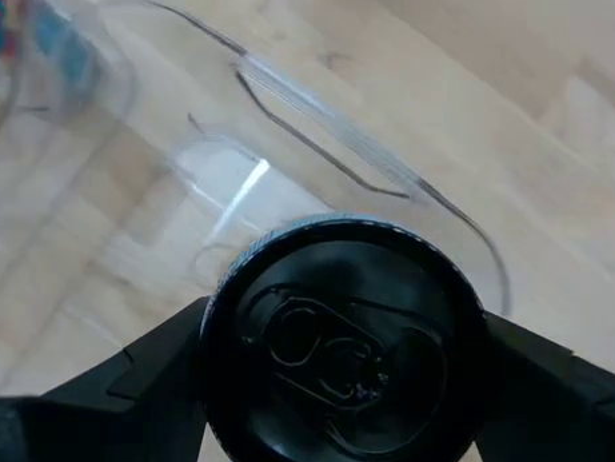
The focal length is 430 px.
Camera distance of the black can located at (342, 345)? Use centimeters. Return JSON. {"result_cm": 8.0}
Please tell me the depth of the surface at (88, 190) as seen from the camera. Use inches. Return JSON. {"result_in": 9.3}
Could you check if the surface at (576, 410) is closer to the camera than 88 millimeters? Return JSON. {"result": true}
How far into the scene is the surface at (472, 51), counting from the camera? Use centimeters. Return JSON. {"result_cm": 24.3}
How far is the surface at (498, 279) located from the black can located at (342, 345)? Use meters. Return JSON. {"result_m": 0.189}
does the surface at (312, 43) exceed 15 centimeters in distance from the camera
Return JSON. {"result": true}
